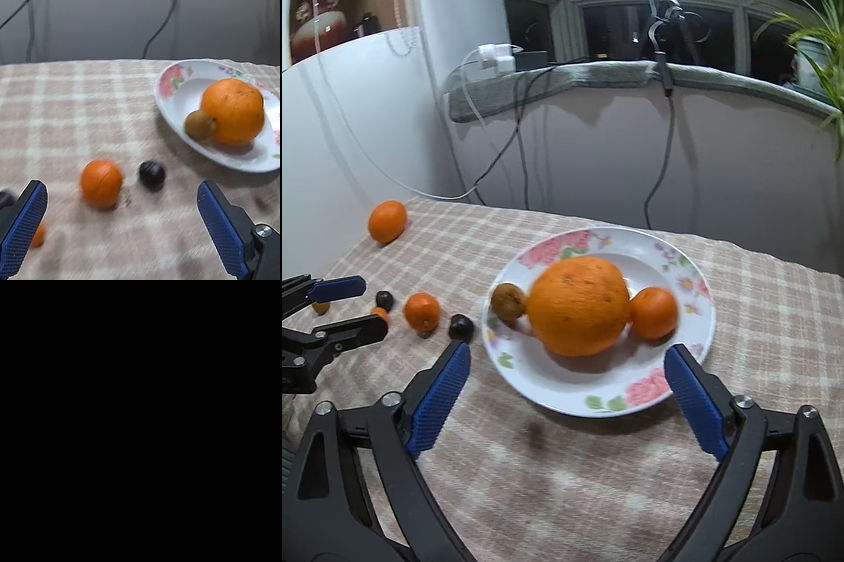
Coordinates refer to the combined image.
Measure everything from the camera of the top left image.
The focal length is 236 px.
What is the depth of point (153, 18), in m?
0.458
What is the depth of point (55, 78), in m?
0.289
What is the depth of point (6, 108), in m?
0.242
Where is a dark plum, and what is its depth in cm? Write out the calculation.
Position in the image: (152, 174)
Opposite edges: (148, 189), (155, 160)
Span in pixels = sqrt((155 - 148)^2 + (189 - 160)^2) = 30 px
Real span: about 2.5 cm
Depth = focal length * real span / span in pixels = 236 * 2.5 / 30 = 19.7 cm
